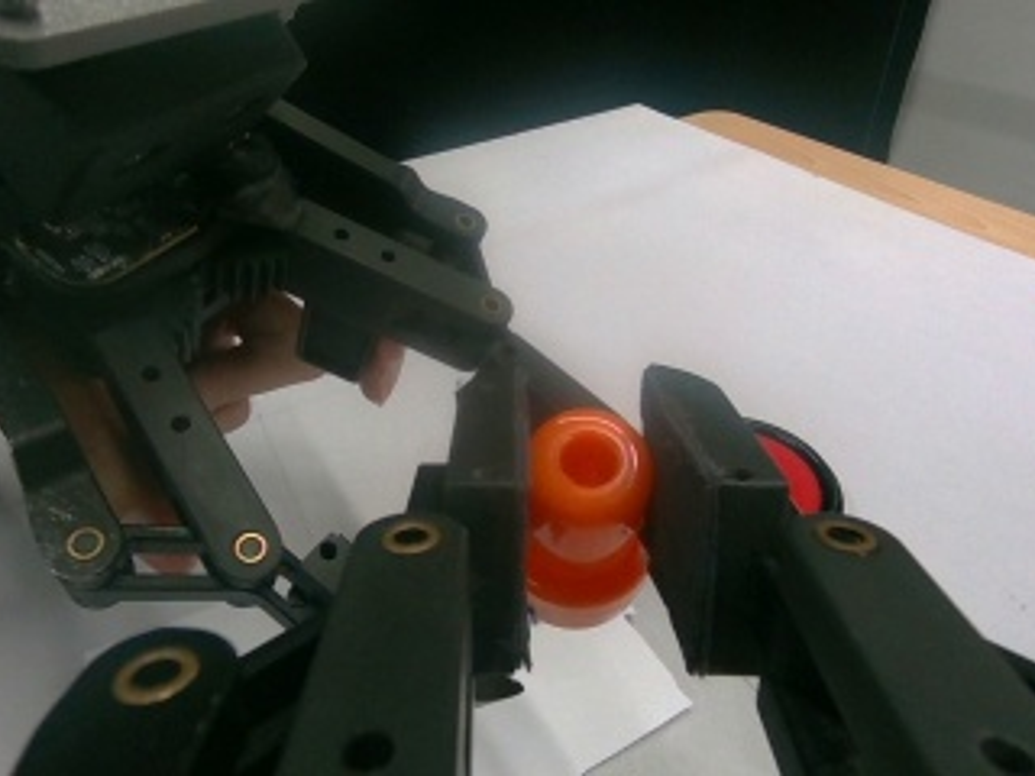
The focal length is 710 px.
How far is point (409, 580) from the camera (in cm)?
6.0
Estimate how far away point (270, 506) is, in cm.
26.2
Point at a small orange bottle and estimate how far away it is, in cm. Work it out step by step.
Pixel: (593, 460)
Endpoints: (586, 626), (593, 413)
Size in pixels = sqrt((593 - 586)**2 + (626 - 413)**2) = 213 px
Physical size ~ 3.0 cm
Distance = focal length * physical size / size in pixels = 710 * 3.0 / 213 = 10.0 cm
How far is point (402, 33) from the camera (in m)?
0.624
